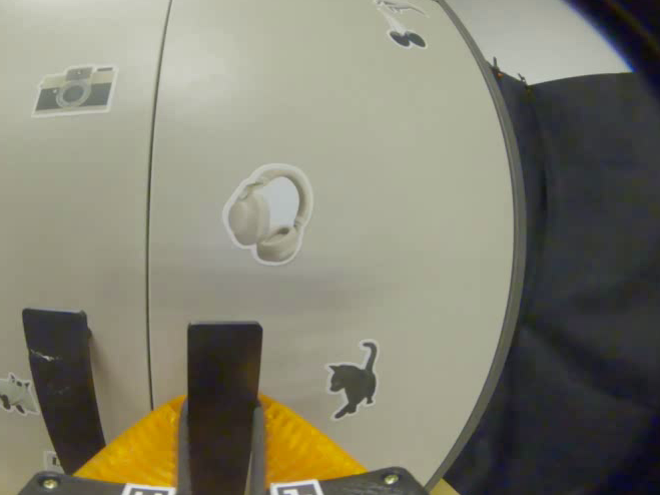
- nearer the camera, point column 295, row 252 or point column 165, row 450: point column 165, row 450
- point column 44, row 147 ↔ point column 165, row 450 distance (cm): 17
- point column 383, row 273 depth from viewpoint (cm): 18
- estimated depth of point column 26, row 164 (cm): 10
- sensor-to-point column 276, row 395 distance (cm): 15
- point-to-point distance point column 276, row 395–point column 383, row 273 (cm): 9
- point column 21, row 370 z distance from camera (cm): 10
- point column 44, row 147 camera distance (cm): 11
